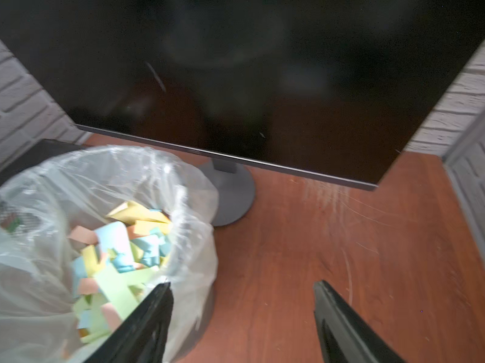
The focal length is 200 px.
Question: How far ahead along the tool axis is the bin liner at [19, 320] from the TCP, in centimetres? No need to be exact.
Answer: 7 cm.

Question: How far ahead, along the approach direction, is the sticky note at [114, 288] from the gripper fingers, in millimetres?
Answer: 113 mm.

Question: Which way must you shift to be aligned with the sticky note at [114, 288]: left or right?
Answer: Left.

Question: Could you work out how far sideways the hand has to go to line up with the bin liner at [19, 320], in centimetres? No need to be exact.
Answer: Left by 25 cm.

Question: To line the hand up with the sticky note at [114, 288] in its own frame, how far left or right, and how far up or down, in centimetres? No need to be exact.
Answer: Left by 17 cm, down by 15 cm.

